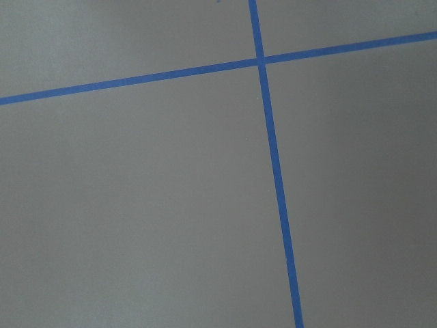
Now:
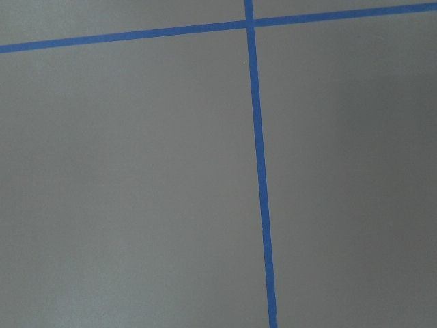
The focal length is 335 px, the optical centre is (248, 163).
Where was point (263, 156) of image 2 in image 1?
[281, 188]
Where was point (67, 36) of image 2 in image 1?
[86, 82]
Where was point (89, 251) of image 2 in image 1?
[115, 290]
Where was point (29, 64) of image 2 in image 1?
[51, 111]
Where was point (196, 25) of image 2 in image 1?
[210, 65]
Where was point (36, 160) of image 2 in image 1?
[61, 203]
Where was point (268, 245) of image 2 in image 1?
[292, 275]
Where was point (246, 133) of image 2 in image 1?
[264, 166]
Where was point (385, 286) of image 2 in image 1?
[410, 309]
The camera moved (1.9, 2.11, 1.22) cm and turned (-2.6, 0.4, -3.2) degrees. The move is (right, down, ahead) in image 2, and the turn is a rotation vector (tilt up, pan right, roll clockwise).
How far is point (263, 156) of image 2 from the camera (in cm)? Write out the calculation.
In image 1: (281, 188)
Lens distortion: small
Without the rotation = (281, 188) rotated by (2.6, -0.4, 3.2) degrees = (278, 174)
Parallax in y = 174 - 156 = 18 px
Pixels from centre = 174 - 163 = 11 px
Depth = (focal length * move down - pixels from centre * move ahead) / parallax = (335 * 2.11 - 11 * 1.22) / 18 = (706.85 - 13.42) / 18 = 693.43 / 18 = 38.5 cm
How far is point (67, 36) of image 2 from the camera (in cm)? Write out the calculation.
In image 1: (86, 82)
Lens distortion: small
Without the rotation = (86, 82) rotated by (2.6, -0.4, 3.2) degrees = (86, 56)
Parallax in y = 56 - 36 = 20 px
Pixels from centre = 56 - 163 = -107 px
Depth = (focal length * move down - pixels from centre * move ahead) / parallax = (335 * 2.11 - (-107) * 1.22) / 20 = (706.85 - (-130.54)) / 20 = 837.39 / 20 = 41.9 cm
